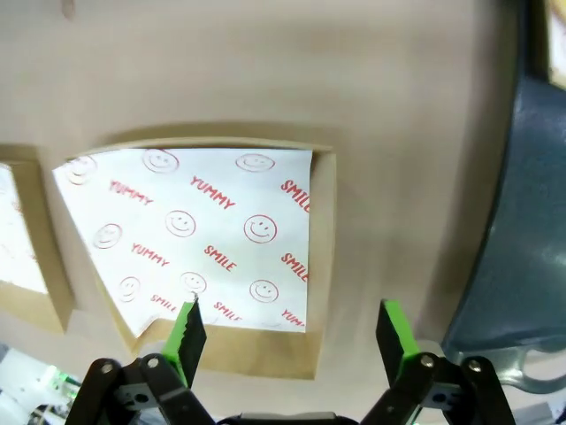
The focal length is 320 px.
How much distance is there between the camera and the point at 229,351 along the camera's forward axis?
0.202 meters

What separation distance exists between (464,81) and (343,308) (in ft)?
0.490

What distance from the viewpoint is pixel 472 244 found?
0.167m

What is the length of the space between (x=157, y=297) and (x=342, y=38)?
0.191m

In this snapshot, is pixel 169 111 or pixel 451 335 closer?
pixel 169 111

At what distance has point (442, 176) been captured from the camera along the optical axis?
15.1cm

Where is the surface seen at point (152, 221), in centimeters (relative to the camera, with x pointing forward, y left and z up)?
(16.8, 7.3, -0.1)

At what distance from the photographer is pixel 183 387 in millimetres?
79

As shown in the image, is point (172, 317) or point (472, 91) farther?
point (172, 317)

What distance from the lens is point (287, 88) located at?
0.461 ft

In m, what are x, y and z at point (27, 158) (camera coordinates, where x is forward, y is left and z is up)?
(0.169, 0.178, 0.042)

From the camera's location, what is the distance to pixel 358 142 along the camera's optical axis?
0.149 m

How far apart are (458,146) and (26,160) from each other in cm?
27.1

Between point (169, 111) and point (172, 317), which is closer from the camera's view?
point (169, 111)

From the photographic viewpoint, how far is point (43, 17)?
4.93 inches

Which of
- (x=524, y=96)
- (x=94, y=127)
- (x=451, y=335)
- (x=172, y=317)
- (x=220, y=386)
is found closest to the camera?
(x=524, y=96)

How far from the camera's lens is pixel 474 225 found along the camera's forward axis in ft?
0.529

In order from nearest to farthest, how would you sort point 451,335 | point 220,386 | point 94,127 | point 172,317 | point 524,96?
point 524,96 < point 94,127 < point 451,335 < point 172,317 < point 220,386

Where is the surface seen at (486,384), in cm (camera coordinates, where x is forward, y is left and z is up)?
(7.2, -6.0, -4.9)

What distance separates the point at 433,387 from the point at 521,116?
134mm

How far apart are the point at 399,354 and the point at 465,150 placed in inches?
4.21

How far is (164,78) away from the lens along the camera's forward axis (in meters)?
0.142

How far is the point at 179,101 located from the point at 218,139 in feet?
0.094
